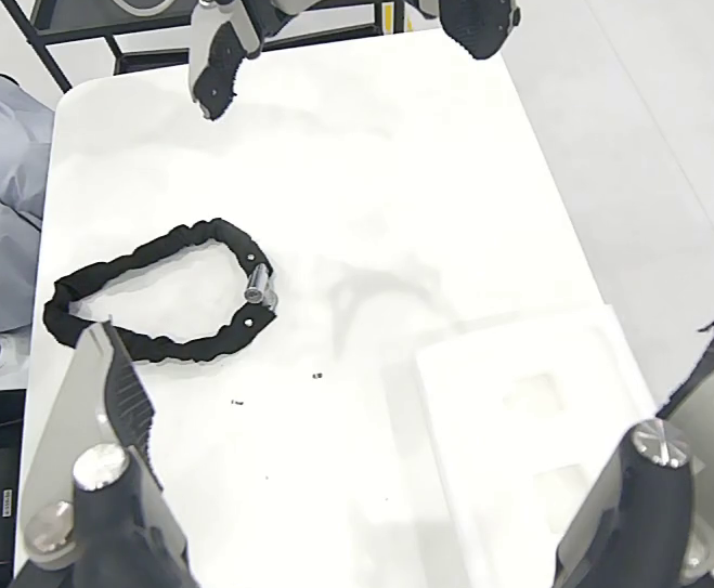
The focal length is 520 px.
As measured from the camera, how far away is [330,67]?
0.700 metres

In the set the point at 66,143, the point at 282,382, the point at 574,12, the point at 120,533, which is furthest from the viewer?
the point at 574,12

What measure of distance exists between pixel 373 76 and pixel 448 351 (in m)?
0.406

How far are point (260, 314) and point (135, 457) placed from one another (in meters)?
0.450

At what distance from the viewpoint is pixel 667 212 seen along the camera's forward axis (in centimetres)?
122.9

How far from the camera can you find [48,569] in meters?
0.085

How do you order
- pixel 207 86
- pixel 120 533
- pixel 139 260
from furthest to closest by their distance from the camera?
pixel 139 260
pixel 207 86
pixel 120 533

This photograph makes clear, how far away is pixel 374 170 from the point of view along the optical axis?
0.622 meters

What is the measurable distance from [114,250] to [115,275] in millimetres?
44

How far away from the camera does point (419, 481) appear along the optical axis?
18.55 inches

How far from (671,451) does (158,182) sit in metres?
0.650

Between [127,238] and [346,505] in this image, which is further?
[127,238]

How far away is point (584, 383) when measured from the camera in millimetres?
466

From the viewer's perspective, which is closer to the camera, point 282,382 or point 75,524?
point 75,524

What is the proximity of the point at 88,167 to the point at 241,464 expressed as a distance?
0.416 metres

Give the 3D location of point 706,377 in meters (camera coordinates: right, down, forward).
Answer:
(0.057, 0.014, 0.079)

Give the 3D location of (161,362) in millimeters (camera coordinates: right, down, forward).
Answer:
(-200, 70, 539)

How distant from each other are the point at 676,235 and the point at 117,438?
4.542ft

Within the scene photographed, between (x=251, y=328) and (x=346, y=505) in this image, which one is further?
(x=251, y=328)

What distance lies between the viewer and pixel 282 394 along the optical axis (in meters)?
0.517

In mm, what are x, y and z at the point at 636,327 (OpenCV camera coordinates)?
(620, 77, 1107)

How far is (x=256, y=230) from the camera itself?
599 millimetres

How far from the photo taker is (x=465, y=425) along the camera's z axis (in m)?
0.457
